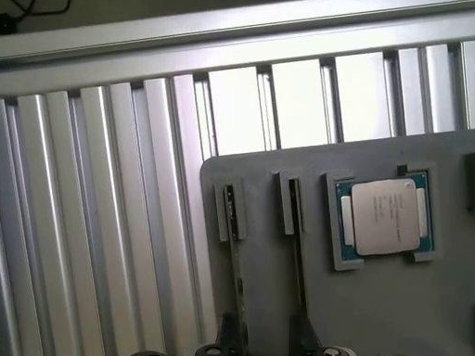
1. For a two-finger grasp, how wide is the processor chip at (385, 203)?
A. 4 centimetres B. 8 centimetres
A
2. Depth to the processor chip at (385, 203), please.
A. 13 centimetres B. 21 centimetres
B
